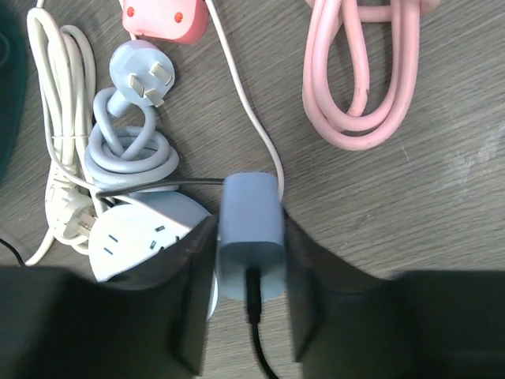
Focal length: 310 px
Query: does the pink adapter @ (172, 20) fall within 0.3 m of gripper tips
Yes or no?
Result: Yes.
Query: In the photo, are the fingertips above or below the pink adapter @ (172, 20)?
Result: Below.
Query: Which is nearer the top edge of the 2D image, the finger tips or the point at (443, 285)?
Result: The finger tips.
